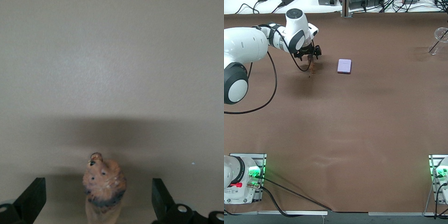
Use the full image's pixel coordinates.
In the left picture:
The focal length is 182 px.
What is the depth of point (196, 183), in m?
0.202
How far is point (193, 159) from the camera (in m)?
0.199
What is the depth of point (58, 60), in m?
0.186
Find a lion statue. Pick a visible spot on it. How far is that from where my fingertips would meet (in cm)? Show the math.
Where the fingertips would meet: pixel (99, 182), depth ≈ 16.4 cm
Lion statue: pixel (102, 186), depth ≈ 12.8 cm
Forward = object depth - fingertip depth = 12.8 - 16.4 = -3.6 cm
Right of the fingertips ≈ 0.5 cm
Down from the fingertips ≈ -1.1 cm
Total distance = √(forward² + right² + down²) = √((-3.6)² + 0.5² + (-1.1)²) = 3.8 cm
